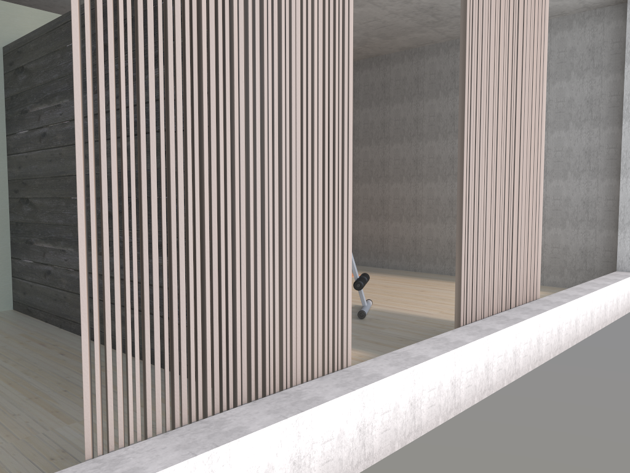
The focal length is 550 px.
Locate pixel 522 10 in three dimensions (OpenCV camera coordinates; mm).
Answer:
(1249, -1360, 3290)

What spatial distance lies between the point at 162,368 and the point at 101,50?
6.62 feet

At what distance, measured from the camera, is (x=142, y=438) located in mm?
2130

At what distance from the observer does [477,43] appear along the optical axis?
114 inches

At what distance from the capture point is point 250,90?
1.78m

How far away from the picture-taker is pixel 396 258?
7.06 m

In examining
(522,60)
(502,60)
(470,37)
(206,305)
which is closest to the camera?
(206,305)

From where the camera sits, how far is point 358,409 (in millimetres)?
1942

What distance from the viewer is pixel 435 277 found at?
6.40m

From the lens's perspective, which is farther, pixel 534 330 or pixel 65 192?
pixel 65 192

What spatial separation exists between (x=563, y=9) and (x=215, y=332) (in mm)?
5186

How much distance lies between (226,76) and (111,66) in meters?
0.38

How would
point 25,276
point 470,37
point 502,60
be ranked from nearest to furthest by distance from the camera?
point 470,37 < point 502,60 < point 25,276

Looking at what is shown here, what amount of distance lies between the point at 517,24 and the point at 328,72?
5.86 ft

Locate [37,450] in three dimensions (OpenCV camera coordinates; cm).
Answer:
(-103, 80, 203)

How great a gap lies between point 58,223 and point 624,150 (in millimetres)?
4783

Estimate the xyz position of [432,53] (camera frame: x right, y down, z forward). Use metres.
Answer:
(1.41, -2.19, 6.56)

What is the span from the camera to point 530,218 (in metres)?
3.53

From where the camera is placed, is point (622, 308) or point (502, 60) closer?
point (502, 60)

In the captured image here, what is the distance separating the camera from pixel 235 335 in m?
1.79

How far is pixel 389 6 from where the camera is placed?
5.24 meters

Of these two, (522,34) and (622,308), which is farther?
(622,308)

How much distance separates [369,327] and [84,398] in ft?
8.89
